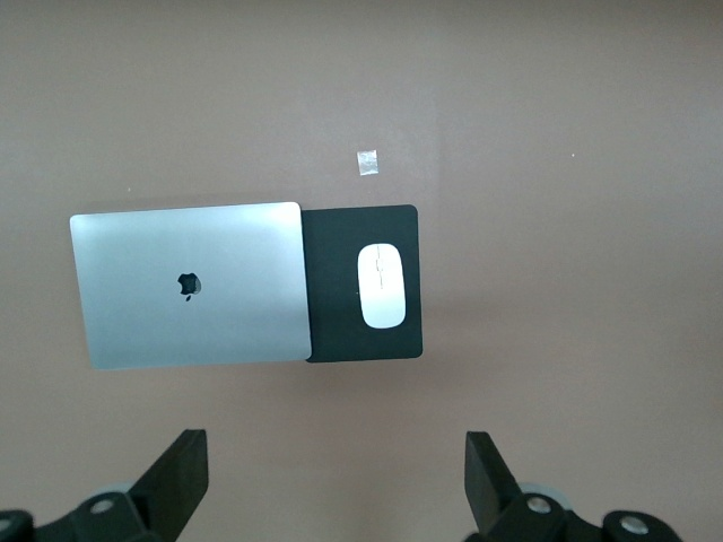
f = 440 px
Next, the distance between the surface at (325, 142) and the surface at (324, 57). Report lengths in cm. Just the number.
10.5
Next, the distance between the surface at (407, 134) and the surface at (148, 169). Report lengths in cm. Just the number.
33.8
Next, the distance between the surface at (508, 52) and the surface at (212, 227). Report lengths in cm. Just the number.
43.5
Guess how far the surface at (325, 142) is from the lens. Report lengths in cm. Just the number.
56.0
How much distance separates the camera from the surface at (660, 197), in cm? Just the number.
56.7
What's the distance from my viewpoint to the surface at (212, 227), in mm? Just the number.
566
